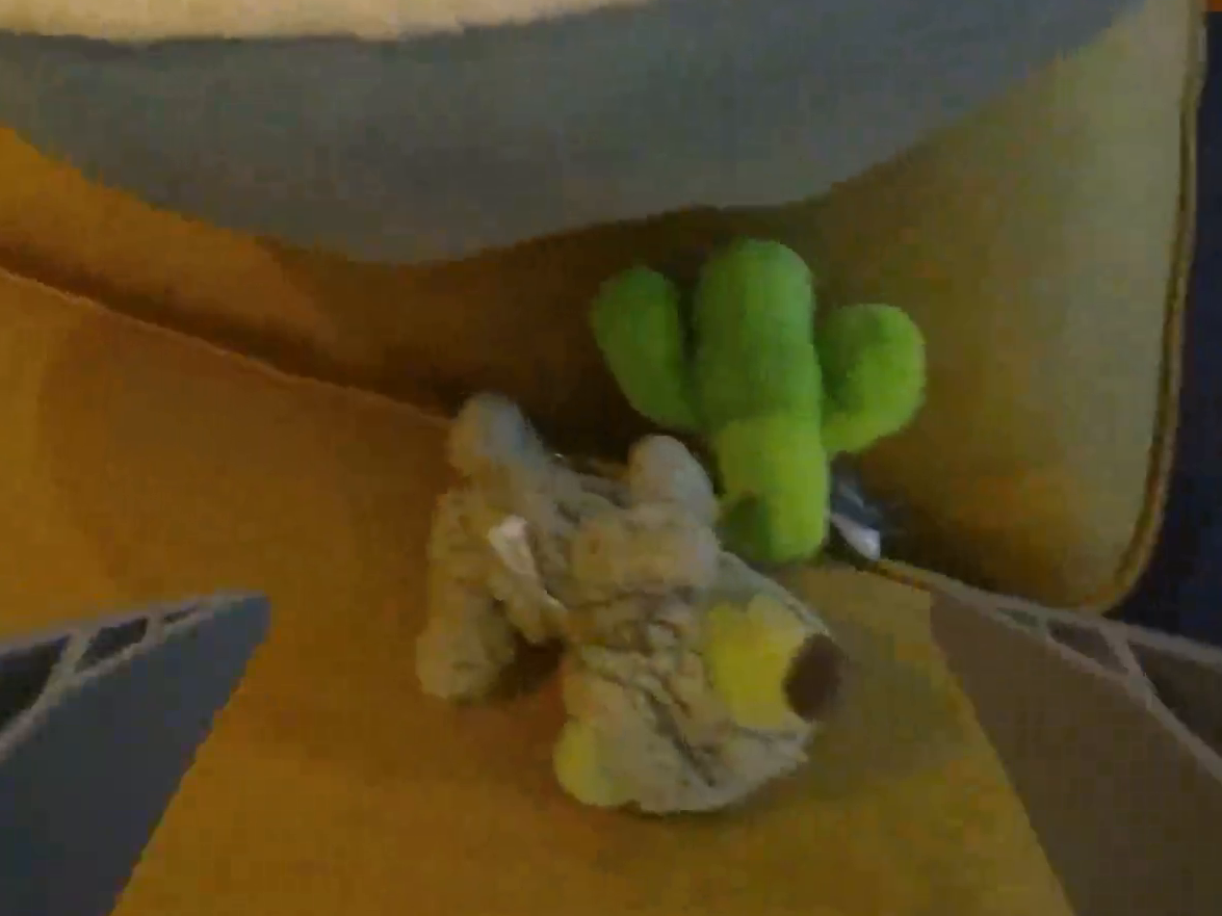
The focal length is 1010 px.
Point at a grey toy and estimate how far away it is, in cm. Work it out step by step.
Location: (619, 650)
Endpoints: (585, 803), (672, 438)
Size in the image = sqrt((672 - 585)^2 + (803 - 438)^2) = 375 px
Real size: about 8.9 cm
Distance from the camera = focal length * real size / size in the image = 1010 * 8.9 / 375 = 24.0 cm
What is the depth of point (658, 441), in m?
0.262
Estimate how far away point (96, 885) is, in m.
0.080
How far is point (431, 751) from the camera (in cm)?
25.2
